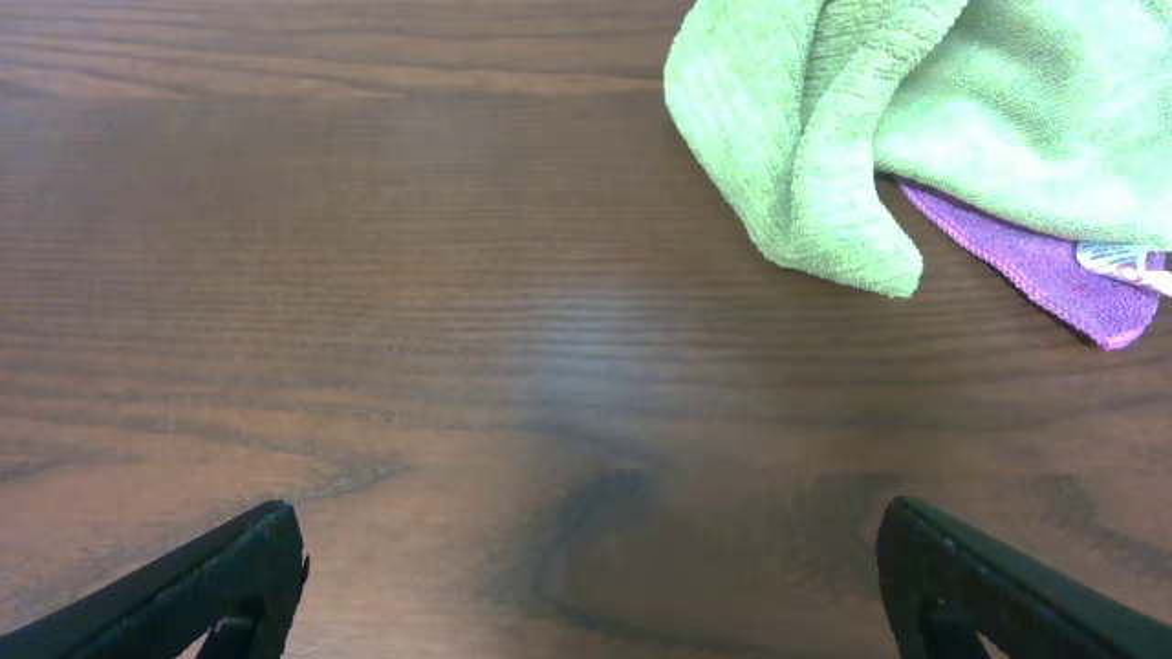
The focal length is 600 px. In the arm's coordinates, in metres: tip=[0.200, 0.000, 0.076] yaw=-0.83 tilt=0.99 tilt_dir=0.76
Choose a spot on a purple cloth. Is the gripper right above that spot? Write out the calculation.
Purple cloth: pixel (1105, 308)
Spot straight below the gripper: (586, 611)
Offset right in the image ≈ 0.185 m
Offset up in the image ≈ 0.098 m
Image right, in the arm's axes = (cos(yaw), sin(yaw)) = (cos(-0.83), sin(-0.83)) = (0.675, -0.738)
Image up, in the arm's axes = (-sin(yaw), cos(yaw)) = (0.738, 0.675)
Move = offset right * image right + offset up * image up = 0.185 * (0.675, -0.738) + 0.098 * (0.738, 0.675) = (0.197, -0.070) m
New position = tip + move = (0.200, 0.000) + (0.197, -0.070) = (0.397, -0.070) m
Distance to move = sqrt(0.197^2 + (-0.070)^2) = 0.209 m
Lined up (within 0.02 m)? 0.209 >= 0.02, so no
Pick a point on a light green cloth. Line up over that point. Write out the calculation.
Light green cloth: pixel (995, 99)
Spot straight below the gripper: (586, 611)
Offset right in the image ≈ 0.155 m
Offset up in the image ≈ 0.174 m
Image right, in the arm's axes = (cos(yaw), sin(yaw)) = (cos(-0.83), sin(-0.83)) = (0.675, -0.738)
Image up, in the arm's axes = (-sin(yaw), cos(yaw)) = (0.738, 0.675)
Move = offset right * image right + offset up * image up = 0.155 * (0.675, -0.738) + 0.174 * (0.738, 0.675) = (0.233, 0.003) m
New position = tip + move = (0.200, 0.000) + (0.233, 0.003) = (0.433, 0.003) m
Distance to move = sqrt(0.233^2 + 0.003^2) = 0.233 m
Lined up before the move (within 0.02 m)? 0.233 >= 0.02, so no
